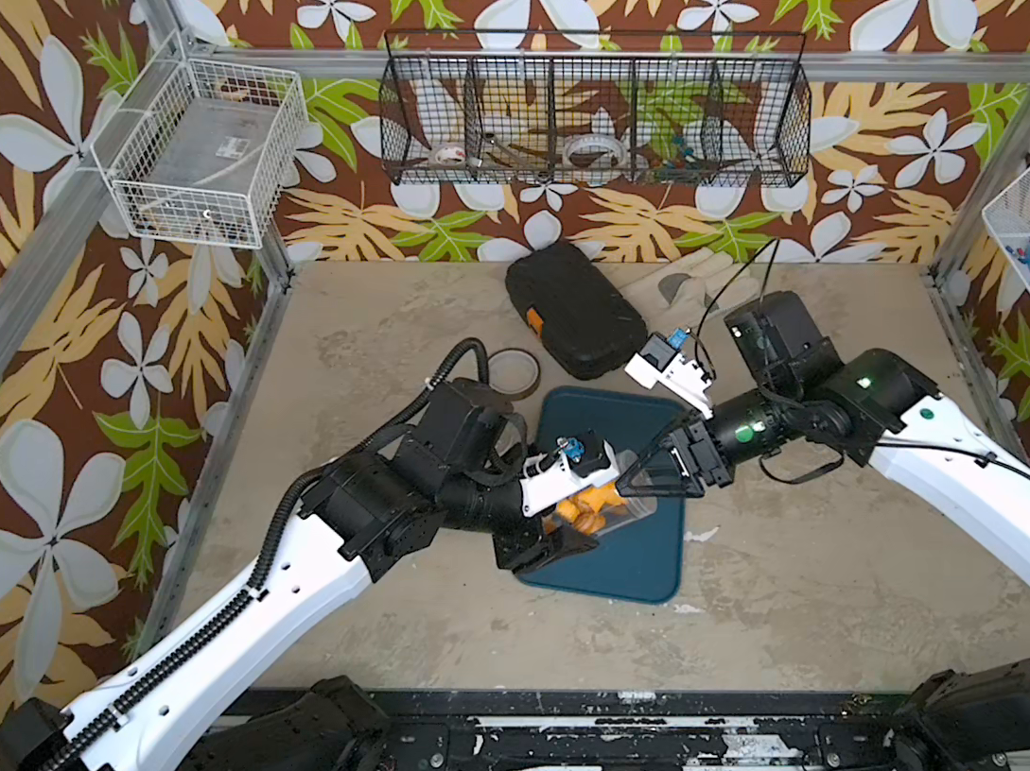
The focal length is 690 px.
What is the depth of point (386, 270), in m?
1.247
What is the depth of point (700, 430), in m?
0.599
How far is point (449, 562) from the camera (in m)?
0.897
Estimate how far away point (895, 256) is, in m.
1.265
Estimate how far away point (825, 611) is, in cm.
86.6
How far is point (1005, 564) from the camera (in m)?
0.481
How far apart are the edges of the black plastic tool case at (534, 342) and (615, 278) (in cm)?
17.3
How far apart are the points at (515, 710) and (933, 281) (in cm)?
100.8
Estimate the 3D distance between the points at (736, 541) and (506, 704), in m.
0.352
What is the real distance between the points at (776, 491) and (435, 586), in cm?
47.6
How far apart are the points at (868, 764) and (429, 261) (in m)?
0.983
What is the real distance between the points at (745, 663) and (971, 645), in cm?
27.8
